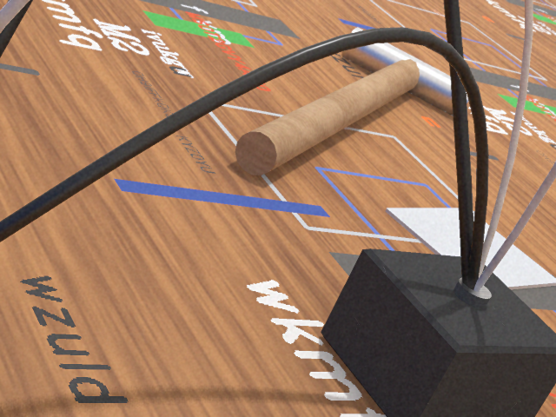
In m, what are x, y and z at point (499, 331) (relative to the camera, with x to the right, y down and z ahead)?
(0.089, 0.050, 0.443)

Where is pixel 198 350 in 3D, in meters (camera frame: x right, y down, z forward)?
(-0.031, 0.056, 0.433)

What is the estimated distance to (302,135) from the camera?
0.636 metres

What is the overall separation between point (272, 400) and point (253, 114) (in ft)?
0.998

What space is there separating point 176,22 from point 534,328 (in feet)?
1.414

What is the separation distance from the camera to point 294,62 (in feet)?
1.034

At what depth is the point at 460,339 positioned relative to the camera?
0.422 metres

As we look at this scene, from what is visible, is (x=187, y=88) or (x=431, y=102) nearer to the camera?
(x=187, y=88)

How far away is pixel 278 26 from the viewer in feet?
2.972

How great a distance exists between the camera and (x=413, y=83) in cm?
86.0

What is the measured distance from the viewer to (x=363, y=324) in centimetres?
46.0

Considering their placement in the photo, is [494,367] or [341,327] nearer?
[494,367]

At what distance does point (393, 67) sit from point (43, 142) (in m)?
0.367

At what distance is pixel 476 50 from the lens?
1.135 metres

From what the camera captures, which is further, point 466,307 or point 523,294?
point 523,294

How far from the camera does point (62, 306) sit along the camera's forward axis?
42.2 cm

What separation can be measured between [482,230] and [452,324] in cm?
4.1
